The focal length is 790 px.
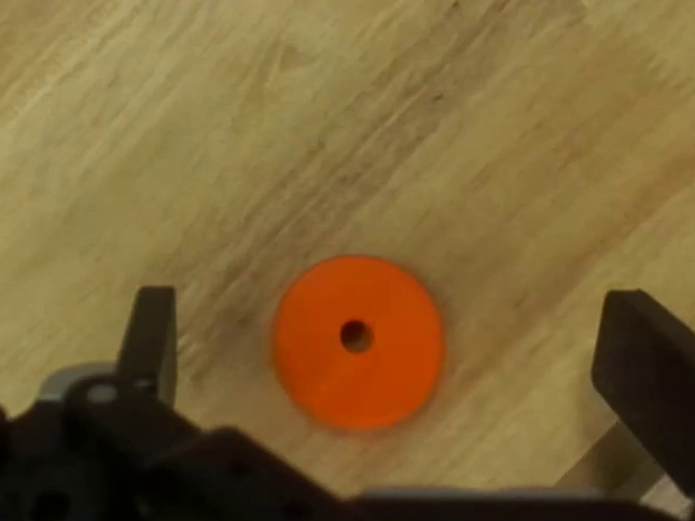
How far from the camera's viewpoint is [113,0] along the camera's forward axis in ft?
0.614

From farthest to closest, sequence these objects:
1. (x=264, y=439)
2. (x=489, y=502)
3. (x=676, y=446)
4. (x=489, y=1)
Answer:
1. (x=489, y=1)
2. (x=264, y=439)
3. (x=676, y=446)
4. (x=489, y=502)

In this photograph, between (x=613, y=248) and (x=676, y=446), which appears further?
(x=613, y=248)

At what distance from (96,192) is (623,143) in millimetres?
125

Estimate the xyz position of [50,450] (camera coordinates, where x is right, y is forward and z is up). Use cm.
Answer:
(-4.2, 10.7, -2.7)

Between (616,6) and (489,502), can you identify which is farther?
(616,6)

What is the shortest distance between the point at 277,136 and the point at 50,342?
0.235 feet

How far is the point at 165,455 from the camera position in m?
0.093

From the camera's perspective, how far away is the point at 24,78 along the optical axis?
0.182 meters

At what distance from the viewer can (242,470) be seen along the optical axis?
0.299 ft

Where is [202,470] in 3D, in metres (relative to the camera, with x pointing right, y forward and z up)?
(-0.017, 0.090, -0.024)

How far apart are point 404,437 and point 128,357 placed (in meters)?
0.077

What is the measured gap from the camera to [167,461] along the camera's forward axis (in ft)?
0.301

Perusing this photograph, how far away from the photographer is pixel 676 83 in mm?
201

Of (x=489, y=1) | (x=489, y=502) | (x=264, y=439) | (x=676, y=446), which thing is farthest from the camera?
(x=489, y=1)

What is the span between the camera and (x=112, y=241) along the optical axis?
0.587 feet

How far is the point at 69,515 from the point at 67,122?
0.102 meters

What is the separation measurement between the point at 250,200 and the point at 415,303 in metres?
0.045

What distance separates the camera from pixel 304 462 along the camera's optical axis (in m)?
0.177

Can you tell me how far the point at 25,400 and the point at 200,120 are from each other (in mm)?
77

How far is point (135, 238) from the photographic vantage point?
18.0cm

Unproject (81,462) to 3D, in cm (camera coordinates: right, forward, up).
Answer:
(-3.7, 10.8, -2.8)
